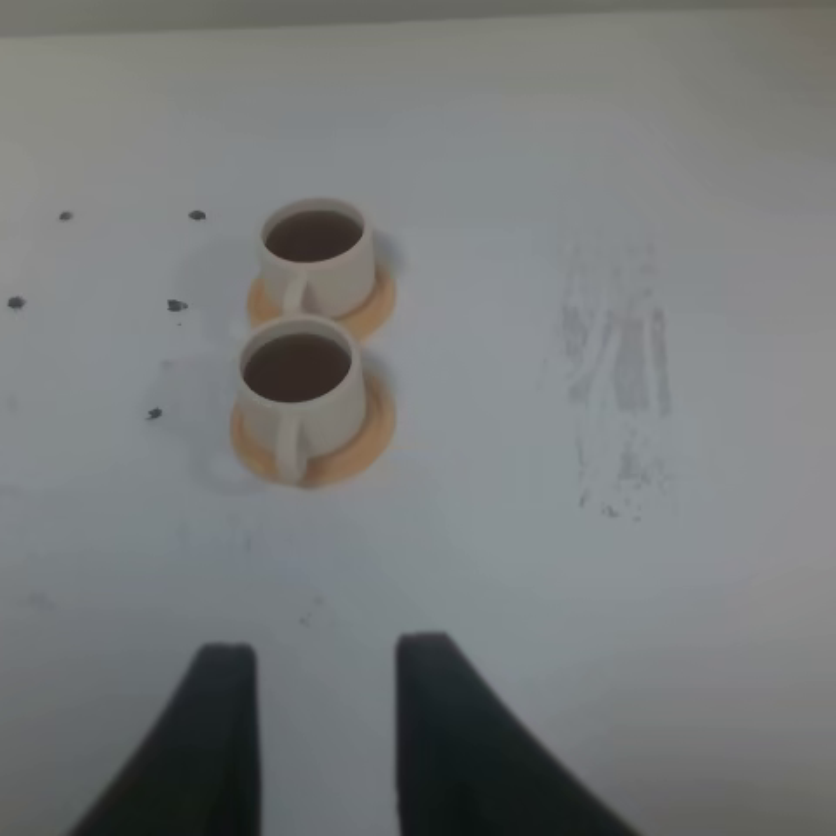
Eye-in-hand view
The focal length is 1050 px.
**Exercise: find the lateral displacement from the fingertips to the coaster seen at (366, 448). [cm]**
right: 3.6 cm

